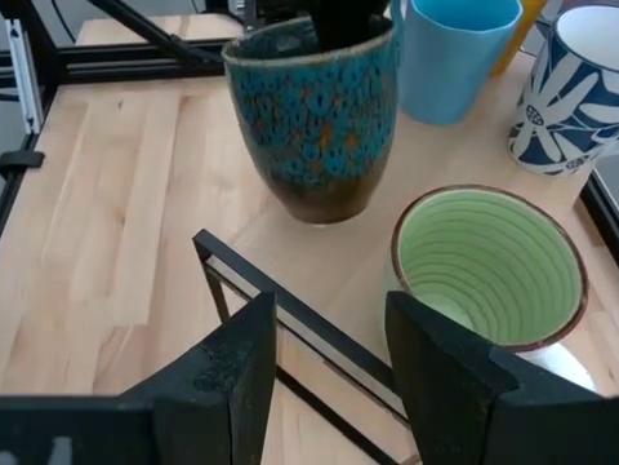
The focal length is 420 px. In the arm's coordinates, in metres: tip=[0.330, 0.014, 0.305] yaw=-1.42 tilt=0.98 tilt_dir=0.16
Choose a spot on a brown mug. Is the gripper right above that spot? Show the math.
Brown mug: pixel (312, 116)
Where the gripper would land: below the image
Error right in the image ≈ -0.003 m
Error up in the image ≈ 0.121 m
Image right, in the arm's axes = (cos(yaw), sin(yaw)) = (cos(-1.42), sin(-1.42)) = (0.150, -0.989)
Image up, in the arm's axes = (-sin(yaw), cos(yaw)) = (0.989, 0.150)
Move = error right × image right + error up × image up = -0.003 × (0.150, -0.989) + 0.121 × (0.989, 0.150) = (0.119, 0.021) m
Goal = tip + move = (0.330, 0.014) + (0.119, 0.021) = (0.449, 0.035) m
Distance to move = √(0.119² + 0.021²) = 0.121 m
Lined up (within 0.02 m)? 0.121 ≥ 0.02, so no
